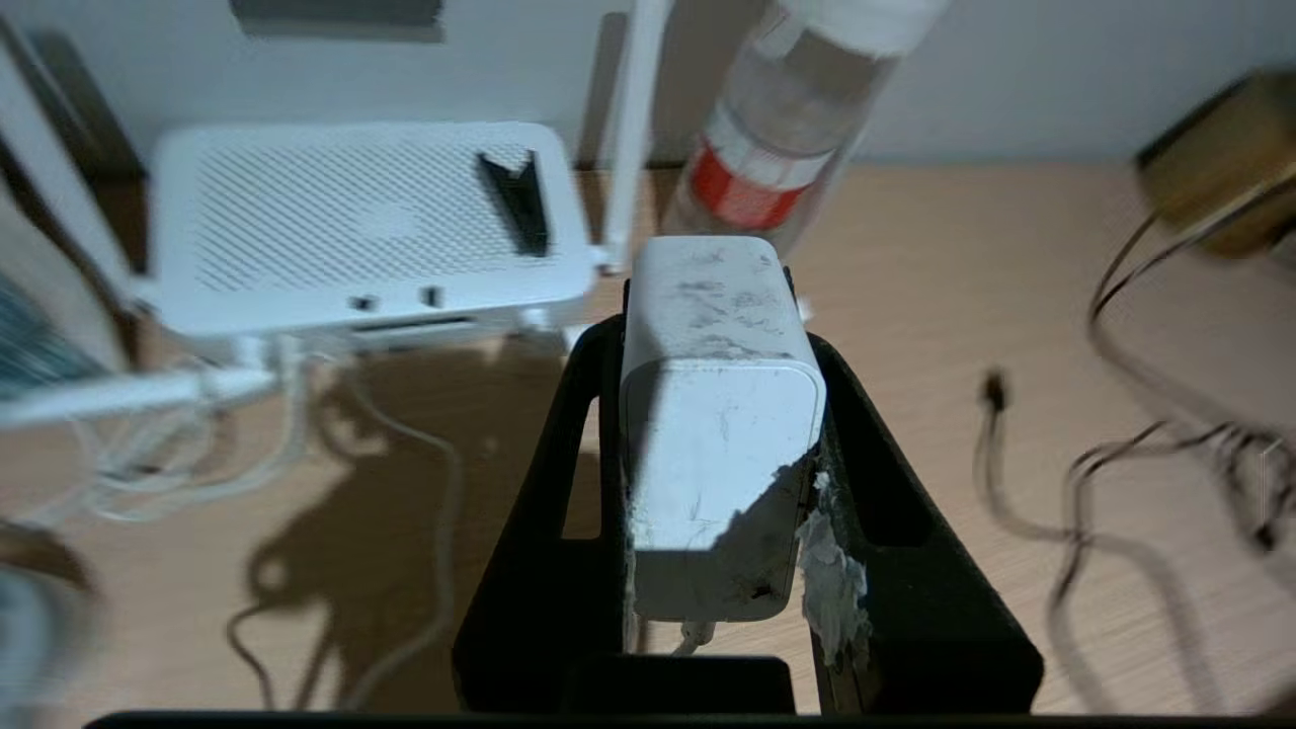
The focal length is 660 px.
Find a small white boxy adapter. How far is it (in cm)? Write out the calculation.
Pixel: (720, 424)
Endpoints: (622, 430), (821, 430)
Size in pixels = 821 - 622 = 199 px
Physical size ~ 2.9 cm
Depth = focal length * physical size / size in pixels = 660 * 2.9 / 199 = 9.6 cm
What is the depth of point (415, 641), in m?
0.275
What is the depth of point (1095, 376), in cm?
43.8
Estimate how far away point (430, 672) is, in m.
0.272
